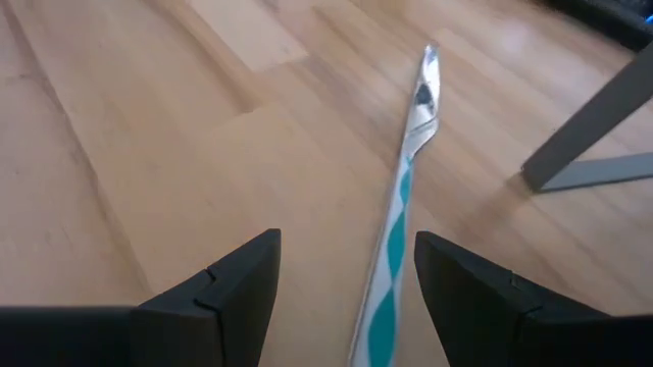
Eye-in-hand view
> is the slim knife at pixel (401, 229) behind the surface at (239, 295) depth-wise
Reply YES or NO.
YES
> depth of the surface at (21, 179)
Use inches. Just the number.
5.2
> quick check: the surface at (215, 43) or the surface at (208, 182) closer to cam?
surface at (208, 182)
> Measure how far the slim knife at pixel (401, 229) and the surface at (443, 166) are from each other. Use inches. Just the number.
1.9
